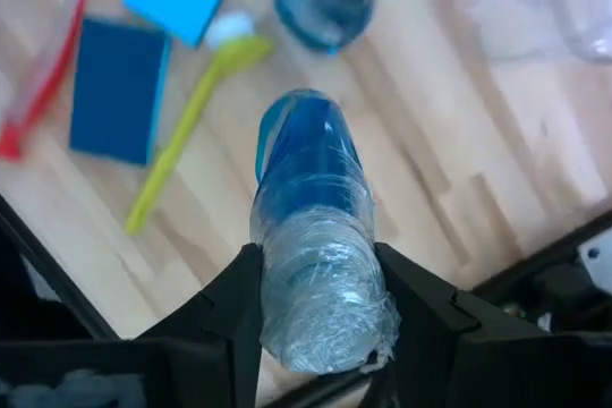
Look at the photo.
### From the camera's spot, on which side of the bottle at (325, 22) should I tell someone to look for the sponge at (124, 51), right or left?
left

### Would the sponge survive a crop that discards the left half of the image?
no

